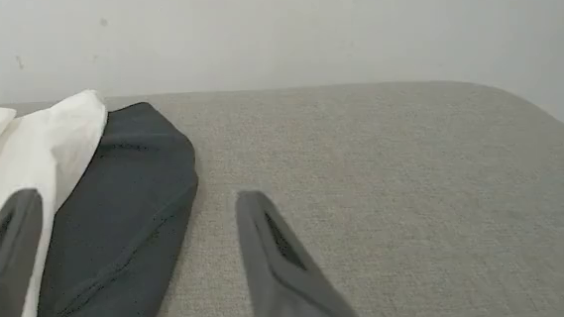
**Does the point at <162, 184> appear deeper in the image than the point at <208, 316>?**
yes

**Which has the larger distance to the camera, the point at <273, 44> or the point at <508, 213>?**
the point at <273, 44>

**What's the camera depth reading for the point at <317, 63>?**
around 26.7in

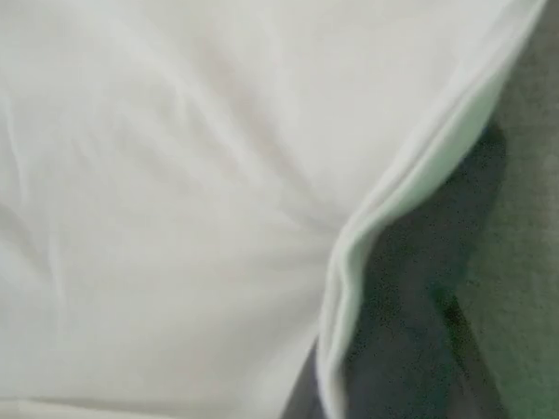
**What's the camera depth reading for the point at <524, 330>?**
around 2.9in

